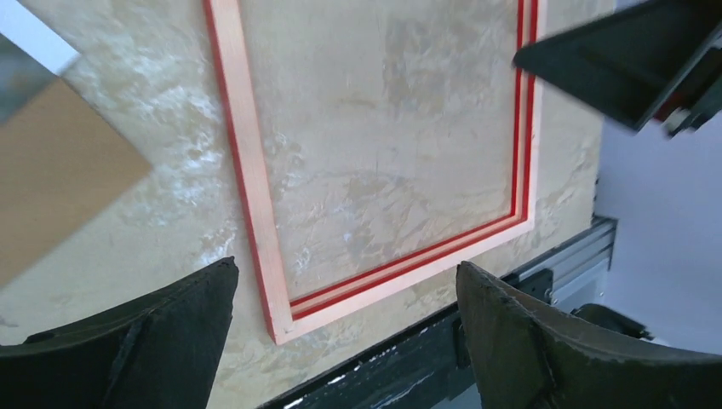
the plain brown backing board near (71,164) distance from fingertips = 17.0 cm
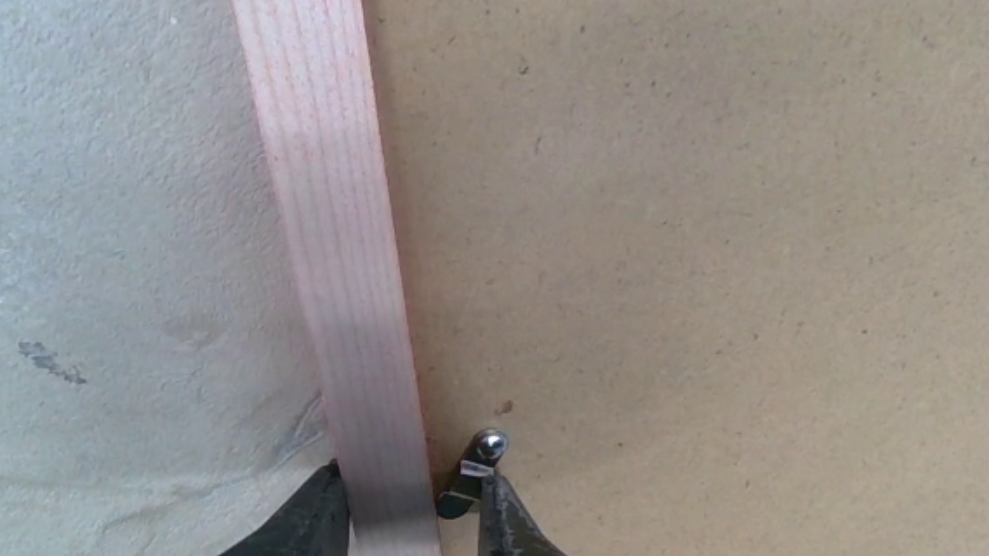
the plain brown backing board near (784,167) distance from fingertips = 9.2 cm
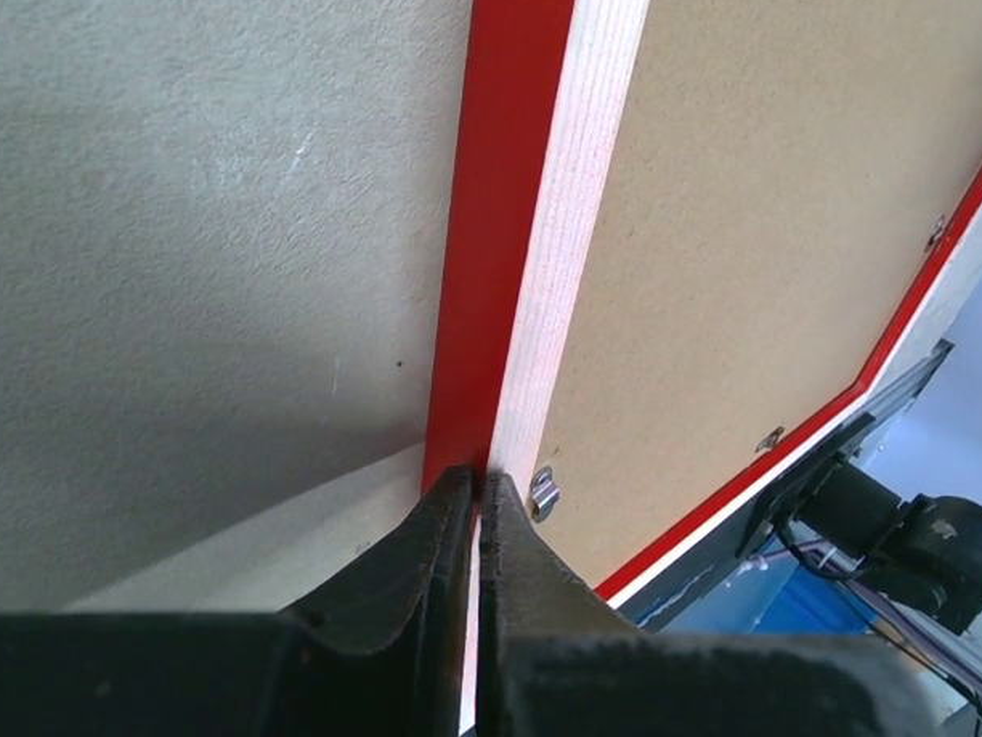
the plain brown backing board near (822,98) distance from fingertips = 14.8 cm
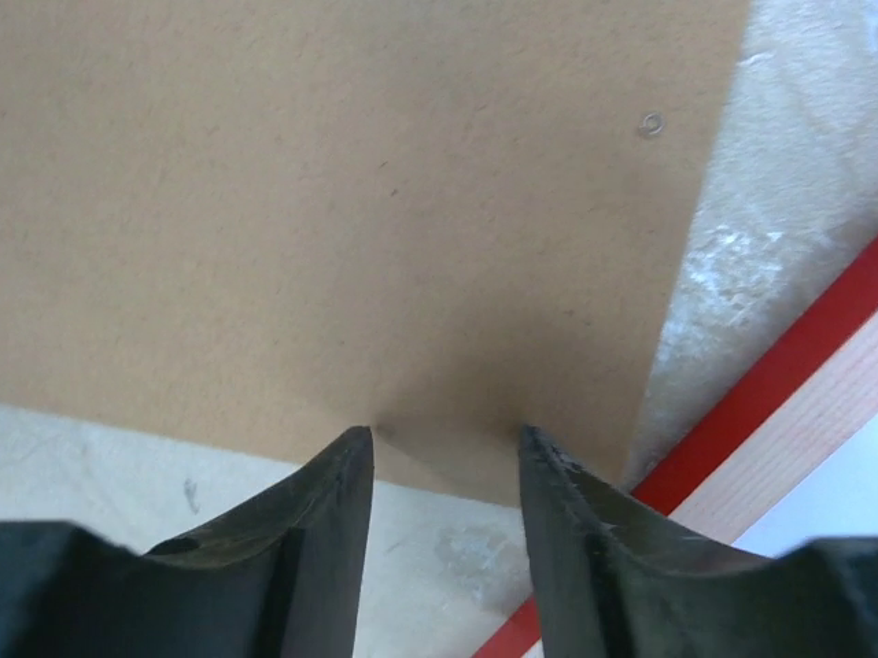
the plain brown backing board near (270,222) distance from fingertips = 6.9 cm
